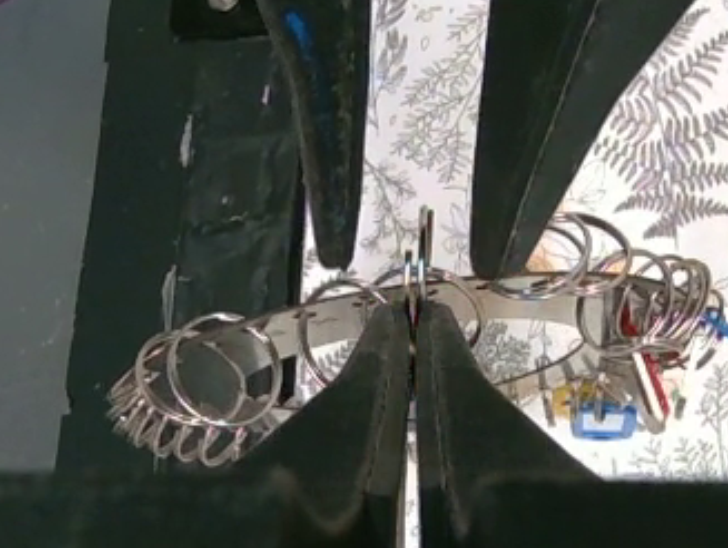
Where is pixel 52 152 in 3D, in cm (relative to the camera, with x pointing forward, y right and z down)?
(51.5, -18.0, -7.1)

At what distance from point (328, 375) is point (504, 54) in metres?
0.324

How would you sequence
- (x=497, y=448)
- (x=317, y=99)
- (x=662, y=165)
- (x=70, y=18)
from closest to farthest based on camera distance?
(x=497, y=448) < (x=317, y=99) < (x=662, y=165) < (x=70, y=18)

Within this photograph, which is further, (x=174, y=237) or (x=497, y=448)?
(x=174, y=237)

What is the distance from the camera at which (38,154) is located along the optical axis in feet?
1.699

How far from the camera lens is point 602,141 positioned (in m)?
0.431

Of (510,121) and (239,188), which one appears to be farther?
(239,188)

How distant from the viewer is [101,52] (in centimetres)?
52.6

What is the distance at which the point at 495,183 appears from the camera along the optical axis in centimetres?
13.1

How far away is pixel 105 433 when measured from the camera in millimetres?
461

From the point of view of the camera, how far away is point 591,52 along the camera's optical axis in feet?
0.337

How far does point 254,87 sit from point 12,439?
0.227 meters

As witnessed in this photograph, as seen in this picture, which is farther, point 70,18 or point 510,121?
point 70,18

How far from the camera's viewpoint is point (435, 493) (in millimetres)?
75

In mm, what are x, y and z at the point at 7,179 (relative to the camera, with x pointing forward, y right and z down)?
(519, -207, -56)

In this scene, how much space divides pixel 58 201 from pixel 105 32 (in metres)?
0.108

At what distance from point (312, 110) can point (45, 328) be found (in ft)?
1.359

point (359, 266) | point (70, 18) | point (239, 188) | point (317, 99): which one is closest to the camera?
point (317, 99)

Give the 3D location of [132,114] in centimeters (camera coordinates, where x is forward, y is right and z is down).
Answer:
(50.8, -13.3, -9.2)

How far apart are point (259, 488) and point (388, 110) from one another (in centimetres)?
44.0

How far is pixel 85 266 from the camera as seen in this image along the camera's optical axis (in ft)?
1.606

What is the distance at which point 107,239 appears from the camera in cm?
49.0

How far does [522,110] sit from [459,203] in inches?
12.85
